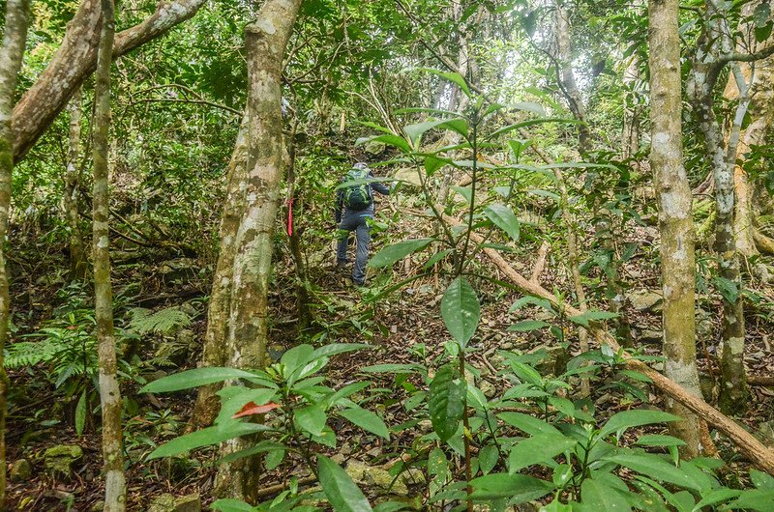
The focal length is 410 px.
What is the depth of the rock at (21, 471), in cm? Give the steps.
Endpoints: (20, 458), (20, 481)
Actual span ≈ 15.3 cm
Span in pixels = 481 - 458 = 23 px
Distance from the camera = focal length × actual span / span in pixels = 410 × 15.3 / 23 = 272.7 cm
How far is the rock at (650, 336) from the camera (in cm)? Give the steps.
Endpoints: (640, 335), (662, 337)
Actual span ≈ 20.7 cm
Span in pixels = √((662 - 640)² + (337 - 335)²) = 22 px
Distance from the camera = focal length × actual span / span in pixels = 410 × 20.7 / 22 = 385.8 cm
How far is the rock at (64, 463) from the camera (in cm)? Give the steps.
Endpoints: (42, 456), (82, 456)
Actual span ≈ 28.5 cm
Span in pixels = 82 - 42 = 40 px
Distance from the camera = focal length × actual span / span in pixels = 410 × 28.5 / 40 = 292.1 cm
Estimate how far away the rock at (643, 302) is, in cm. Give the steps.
Endpoints: (629, 302), (662, 299)
Actual span ≈ 35.0 cm
Span in pixels = √((662 - 629)² + (302 - 299)²) = 33 px
Distance from the camera = focal length × actual span / span in pixels = 410 × 35.0 / 33 = 434.8 cm
